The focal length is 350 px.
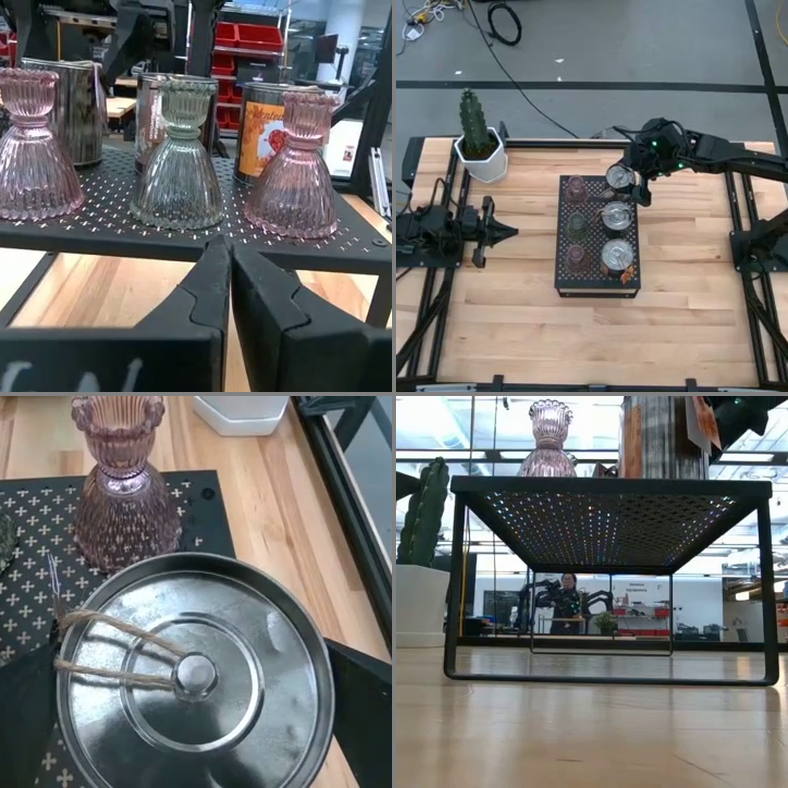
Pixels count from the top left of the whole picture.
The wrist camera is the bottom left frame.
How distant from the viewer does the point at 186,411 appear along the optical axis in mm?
484

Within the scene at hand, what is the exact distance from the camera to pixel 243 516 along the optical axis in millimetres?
414

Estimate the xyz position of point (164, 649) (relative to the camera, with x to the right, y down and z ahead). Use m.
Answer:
(-0.010, 0.018, 0.108)

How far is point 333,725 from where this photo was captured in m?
0.098

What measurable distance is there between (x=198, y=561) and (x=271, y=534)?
0.304 meters

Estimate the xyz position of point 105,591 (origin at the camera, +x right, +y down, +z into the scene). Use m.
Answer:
(-0.030, 0.000, 0.112)

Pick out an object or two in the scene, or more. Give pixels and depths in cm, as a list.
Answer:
- silvery round holder (194, 673): 10.5 cm

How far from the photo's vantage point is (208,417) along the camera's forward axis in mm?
467

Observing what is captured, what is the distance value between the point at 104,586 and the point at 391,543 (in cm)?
167.4

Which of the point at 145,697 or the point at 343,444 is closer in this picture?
the point at 145,697

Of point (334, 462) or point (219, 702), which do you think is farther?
point (334, 462)

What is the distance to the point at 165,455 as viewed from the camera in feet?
1.456

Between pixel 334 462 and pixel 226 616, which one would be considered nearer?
pixel 226 616

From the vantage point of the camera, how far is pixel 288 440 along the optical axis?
1.580 feet

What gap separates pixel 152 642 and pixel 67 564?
133 mm

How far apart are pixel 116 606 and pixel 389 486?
6.217 ft

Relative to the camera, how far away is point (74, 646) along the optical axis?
0.104m

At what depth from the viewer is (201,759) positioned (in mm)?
97
